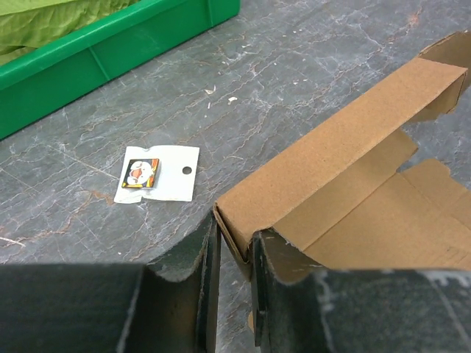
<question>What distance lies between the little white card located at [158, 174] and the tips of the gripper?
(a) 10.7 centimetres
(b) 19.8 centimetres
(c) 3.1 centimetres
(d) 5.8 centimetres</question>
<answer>(a)</answer>
